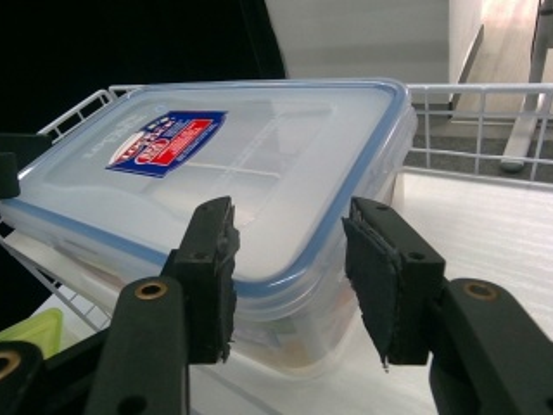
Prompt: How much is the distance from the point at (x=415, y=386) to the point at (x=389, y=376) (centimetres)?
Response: Around 0.9 cm.

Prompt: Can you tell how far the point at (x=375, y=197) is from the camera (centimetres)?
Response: It's roughly 12.5 cm from the lens.

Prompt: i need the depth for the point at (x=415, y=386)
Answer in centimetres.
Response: 13.7 cm from the camera.

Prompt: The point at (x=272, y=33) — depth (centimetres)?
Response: The camera is 164.9 cm from the point at (x=272, y=33).

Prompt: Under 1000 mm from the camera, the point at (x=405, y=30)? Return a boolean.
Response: False

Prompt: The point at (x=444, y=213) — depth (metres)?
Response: That's 0.193 m.

